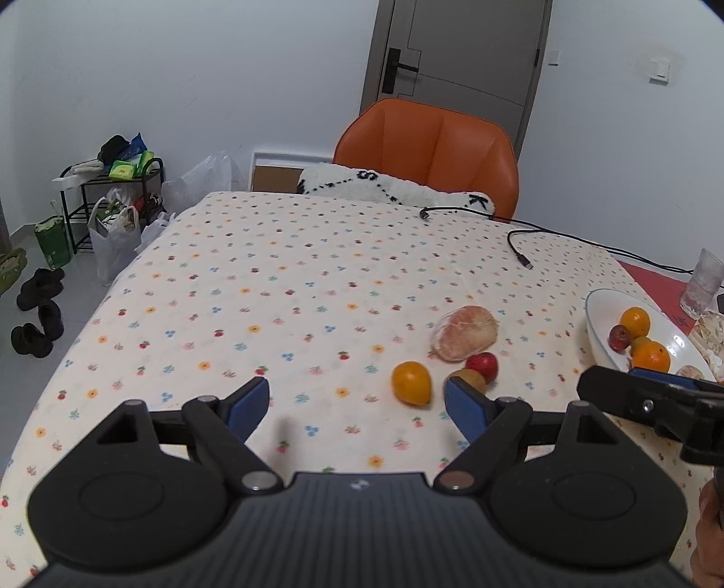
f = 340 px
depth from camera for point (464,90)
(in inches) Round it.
I'd estimate 54 in.

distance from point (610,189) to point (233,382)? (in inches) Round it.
~54 in

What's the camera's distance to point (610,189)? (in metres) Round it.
Somewhere near 0.96 m.

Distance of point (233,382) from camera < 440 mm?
yes

